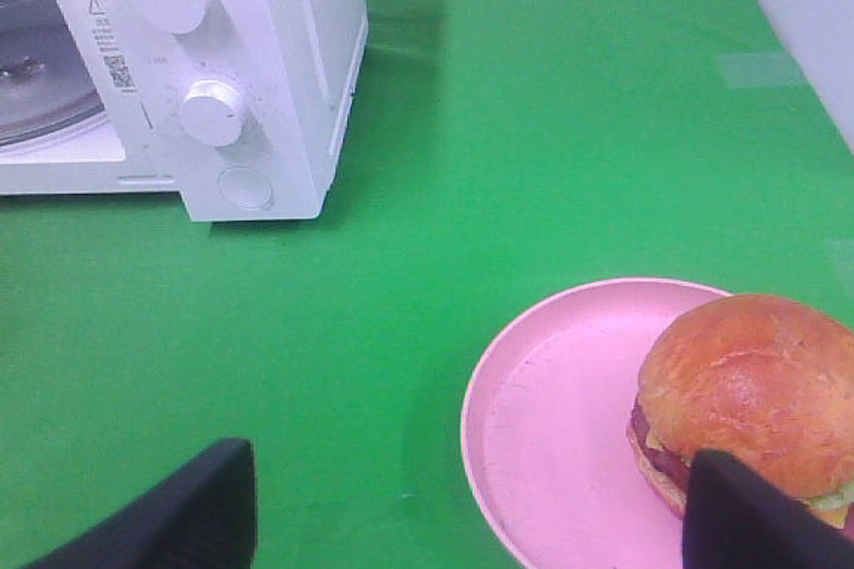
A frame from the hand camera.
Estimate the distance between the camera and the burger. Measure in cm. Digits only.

28.8

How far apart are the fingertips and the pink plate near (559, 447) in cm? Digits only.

28.0

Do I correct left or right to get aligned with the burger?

right

